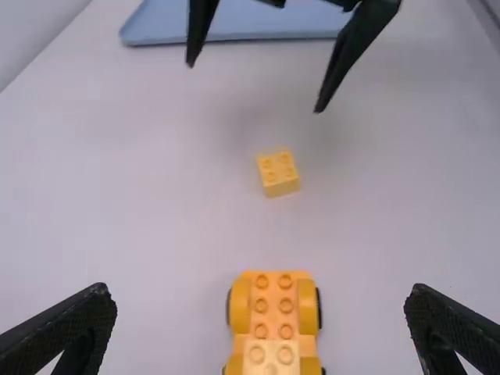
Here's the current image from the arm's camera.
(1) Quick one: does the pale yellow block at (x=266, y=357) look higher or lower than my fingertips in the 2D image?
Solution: In the 2D image, the pale yellow block at (x=266, y=357) appears lower than the fingertips.
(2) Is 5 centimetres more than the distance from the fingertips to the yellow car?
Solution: No.
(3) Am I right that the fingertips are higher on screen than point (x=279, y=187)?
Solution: No.
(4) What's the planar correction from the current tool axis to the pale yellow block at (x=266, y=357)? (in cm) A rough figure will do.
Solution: Right 1 centimetre and down 8 centimetres.
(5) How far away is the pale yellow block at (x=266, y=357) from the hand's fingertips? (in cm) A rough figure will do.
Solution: 9 centimetres.
